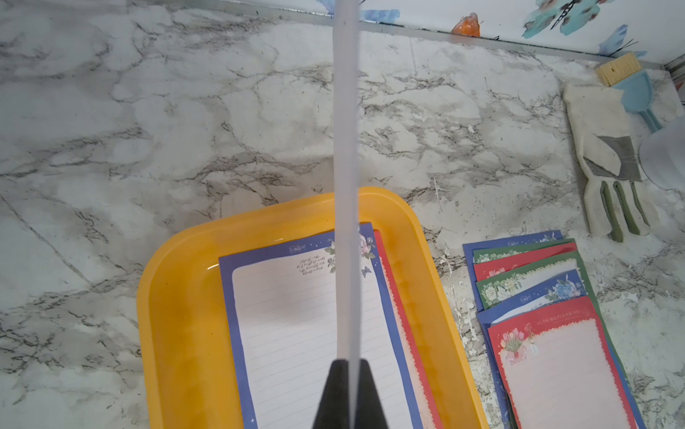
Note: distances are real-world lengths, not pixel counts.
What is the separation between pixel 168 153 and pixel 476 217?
0.389 m

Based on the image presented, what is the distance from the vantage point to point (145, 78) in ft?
1.069

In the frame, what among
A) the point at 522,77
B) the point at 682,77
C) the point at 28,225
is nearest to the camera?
the point at 28,225

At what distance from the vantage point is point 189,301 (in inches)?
10.83

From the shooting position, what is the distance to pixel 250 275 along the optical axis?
0.296 meters

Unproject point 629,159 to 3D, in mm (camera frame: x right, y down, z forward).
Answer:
(487, -88, 478)

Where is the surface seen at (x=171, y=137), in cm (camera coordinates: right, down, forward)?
(-19.0, -8.0, 31.8)

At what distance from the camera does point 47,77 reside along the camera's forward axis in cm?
30.2

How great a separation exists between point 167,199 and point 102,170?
0.223ft

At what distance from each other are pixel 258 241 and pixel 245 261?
0.080ft

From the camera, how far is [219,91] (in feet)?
1.126

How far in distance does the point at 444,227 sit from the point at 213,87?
33.3 cm

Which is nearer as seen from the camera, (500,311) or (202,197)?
(202,197)

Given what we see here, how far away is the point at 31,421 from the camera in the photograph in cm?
24.0

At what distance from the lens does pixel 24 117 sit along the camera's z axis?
0.945 feet

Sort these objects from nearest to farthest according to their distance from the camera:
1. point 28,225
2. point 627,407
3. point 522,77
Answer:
1. point 28,225
2. point 627,407
3. point 522,77

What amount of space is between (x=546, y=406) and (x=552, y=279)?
14.7 cm

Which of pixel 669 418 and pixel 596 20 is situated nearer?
pixel 669 418

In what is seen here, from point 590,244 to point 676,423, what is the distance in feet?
0.806

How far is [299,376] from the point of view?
0.942ft

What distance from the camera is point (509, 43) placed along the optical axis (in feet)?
1.609

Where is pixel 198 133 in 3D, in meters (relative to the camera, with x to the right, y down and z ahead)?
(-0.165, -0.087, 0.326)

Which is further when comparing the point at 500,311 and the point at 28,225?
the point at 500,311
